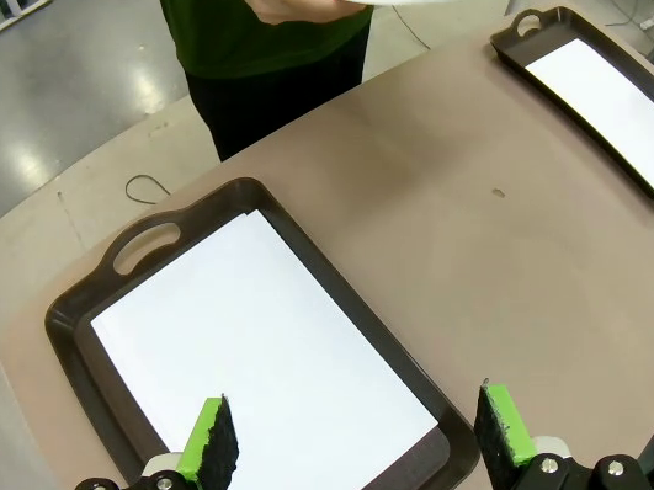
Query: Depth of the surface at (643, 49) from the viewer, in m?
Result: 2.03 metres
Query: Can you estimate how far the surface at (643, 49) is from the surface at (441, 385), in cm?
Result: 276 centimetres
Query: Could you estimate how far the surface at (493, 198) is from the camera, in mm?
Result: 520 millimetres
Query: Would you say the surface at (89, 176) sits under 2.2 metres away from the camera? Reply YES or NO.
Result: YES
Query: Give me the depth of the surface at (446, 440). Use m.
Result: 0.39 metres
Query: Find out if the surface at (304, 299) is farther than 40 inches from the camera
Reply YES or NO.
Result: NO
